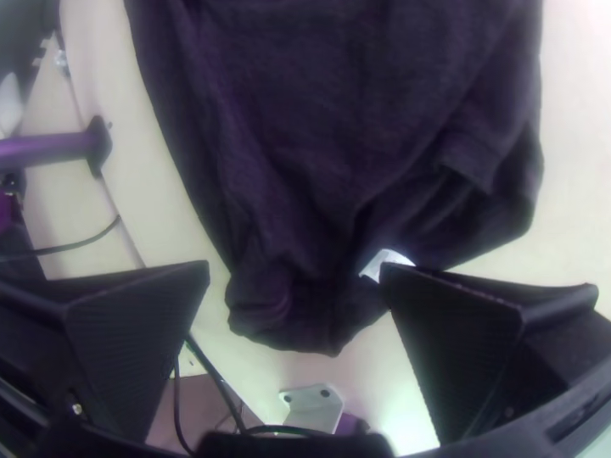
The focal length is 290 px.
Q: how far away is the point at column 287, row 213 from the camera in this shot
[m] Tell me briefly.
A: Close to 0.144 metres.
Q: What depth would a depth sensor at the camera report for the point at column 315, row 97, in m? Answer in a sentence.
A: I'd say 0.133 metres.
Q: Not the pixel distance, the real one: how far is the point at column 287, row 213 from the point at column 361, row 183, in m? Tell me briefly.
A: Roughly 0.039 metres.
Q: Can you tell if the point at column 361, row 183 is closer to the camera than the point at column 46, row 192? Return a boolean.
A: True
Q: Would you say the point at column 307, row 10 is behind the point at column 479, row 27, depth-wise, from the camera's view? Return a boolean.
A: True
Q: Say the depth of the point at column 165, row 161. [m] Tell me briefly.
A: Looks like 0.203 metres.
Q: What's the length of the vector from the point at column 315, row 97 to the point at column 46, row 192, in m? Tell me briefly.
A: Around 0.440 metres, point to point.
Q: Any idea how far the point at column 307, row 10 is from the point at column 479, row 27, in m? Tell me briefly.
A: Close to 0.090 metres.
